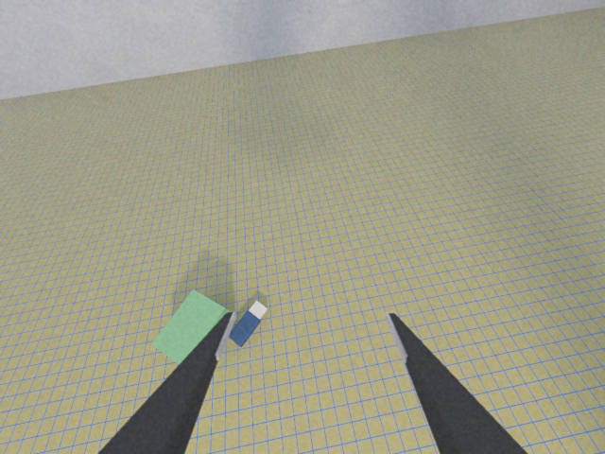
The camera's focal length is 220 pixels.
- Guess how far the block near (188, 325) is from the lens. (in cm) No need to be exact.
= 23
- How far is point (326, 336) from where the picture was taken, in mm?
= 248
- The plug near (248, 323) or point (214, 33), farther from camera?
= point (214, 33)
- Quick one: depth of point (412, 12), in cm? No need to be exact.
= 62
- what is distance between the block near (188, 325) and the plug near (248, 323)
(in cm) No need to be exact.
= 6
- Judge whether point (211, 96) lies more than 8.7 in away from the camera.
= yes
